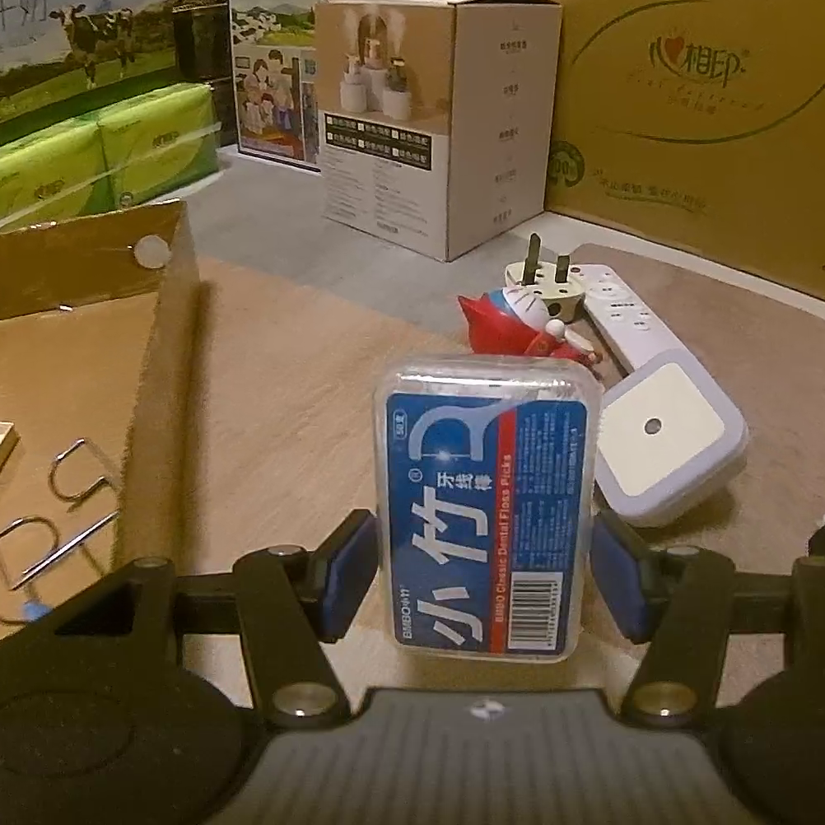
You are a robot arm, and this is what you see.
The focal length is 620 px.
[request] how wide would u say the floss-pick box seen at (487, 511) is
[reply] 52 mm.
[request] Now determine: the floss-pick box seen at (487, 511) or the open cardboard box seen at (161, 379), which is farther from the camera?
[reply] The open cardboard box.
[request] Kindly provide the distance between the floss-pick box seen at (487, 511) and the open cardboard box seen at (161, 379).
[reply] 175 mm.
